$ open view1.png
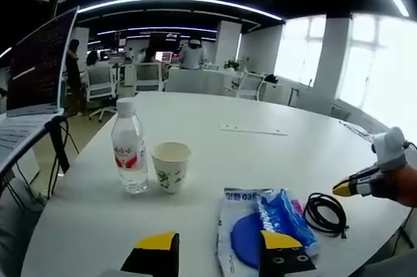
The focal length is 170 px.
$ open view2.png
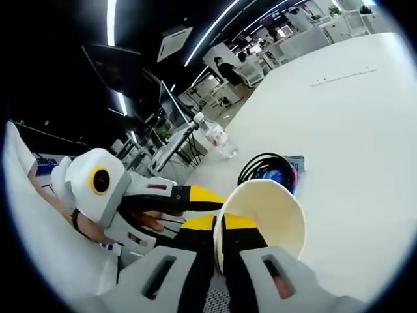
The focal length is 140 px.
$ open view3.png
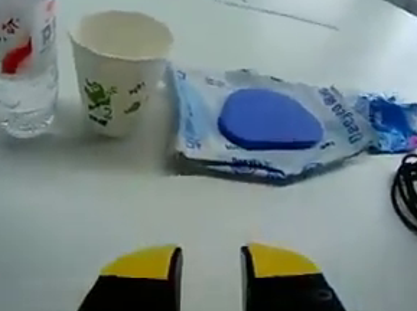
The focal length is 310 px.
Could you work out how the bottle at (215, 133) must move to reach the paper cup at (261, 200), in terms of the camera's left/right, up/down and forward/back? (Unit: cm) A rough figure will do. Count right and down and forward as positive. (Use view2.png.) 4, 10, -29
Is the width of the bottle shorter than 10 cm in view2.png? yes
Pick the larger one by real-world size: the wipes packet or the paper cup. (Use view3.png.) wipes packet
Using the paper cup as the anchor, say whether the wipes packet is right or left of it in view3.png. right
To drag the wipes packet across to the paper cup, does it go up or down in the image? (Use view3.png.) up
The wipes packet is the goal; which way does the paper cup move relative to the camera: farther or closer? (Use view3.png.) farther
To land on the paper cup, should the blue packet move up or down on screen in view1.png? up
